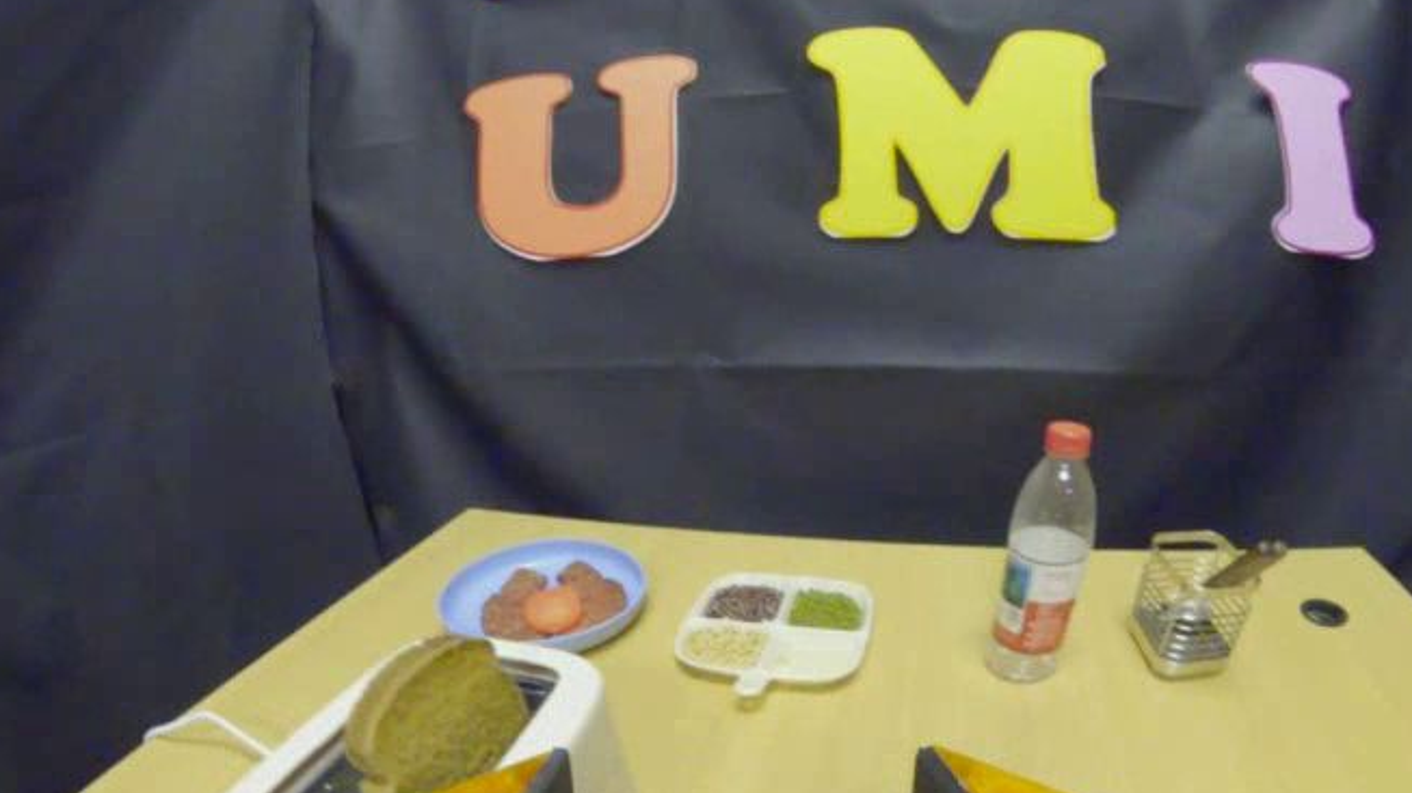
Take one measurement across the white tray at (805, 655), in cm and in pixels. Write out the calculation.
Actual span ≈ 15.7 cm
Edges: (675, 636), (868, 636)
Apparent span = 868 - 675 = 193 px
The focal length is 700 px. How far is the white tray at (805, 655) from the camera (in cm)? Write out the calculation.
Depth = focal length * actual span / apparent span = 700 * 15.7 / 193 = 56.9 cm
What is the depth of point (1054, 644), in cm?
47.7
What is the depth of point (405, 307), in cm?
83.6
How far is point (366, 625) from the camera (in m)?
0.585
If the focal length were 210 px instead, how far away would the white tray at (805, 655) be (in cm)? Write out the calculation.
Depth = focal length * actual span / apparent span = 210 * 15.7 / 193 = 17.1 cm
